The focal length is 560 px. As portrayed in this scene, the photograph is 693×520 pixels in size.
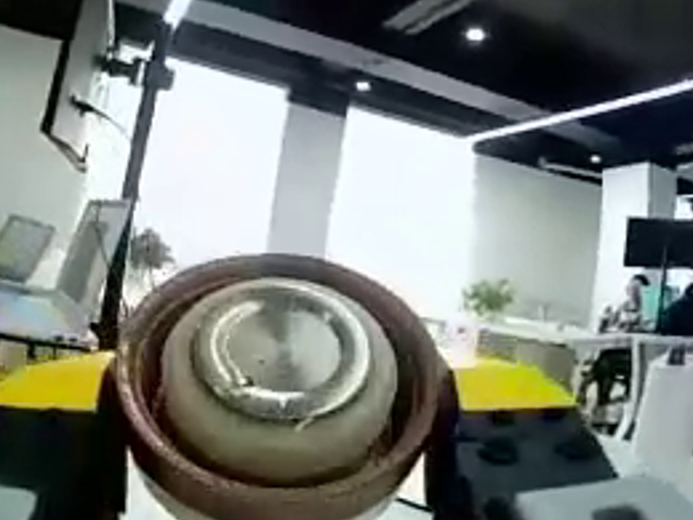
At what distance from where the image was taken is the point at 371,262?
17.555 ft

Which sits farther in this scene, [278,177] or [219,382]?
[278,177]

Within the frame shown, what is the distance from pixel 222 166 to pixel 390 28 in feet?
6.024

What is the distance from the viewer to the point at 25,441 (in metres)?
0.077

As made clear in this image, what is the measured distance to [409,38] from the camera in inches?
168.46

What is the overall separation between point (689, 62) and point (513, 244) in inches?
107.71

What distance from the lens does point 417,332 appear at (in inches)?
4.34

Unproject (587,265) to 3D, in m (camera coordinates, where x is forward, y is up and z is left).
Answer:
(6.348, -0.204, -2.876)

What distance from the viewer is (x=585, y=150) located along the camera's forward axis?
613.3 centimetres

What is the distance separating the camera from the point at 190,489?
88 millimetres

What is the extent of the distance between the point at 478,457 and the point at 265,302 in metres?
0.047

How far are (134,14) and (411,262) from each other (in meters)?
3.420

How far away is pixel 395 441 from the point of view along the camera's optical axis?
10.0 centimetres

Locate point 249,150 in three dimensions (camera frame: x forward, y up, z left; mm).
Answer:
(4807, 952, 849)

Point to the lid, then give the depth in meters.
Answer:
(281, 393), 0.093 meters

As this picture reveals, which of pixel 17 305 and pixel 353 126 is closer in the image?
pixel 17 305

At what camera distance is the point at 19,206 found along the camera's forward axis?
384.6cm

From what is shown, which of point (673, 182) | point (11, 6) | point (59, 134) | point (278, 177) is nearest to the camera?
point (59, 134)
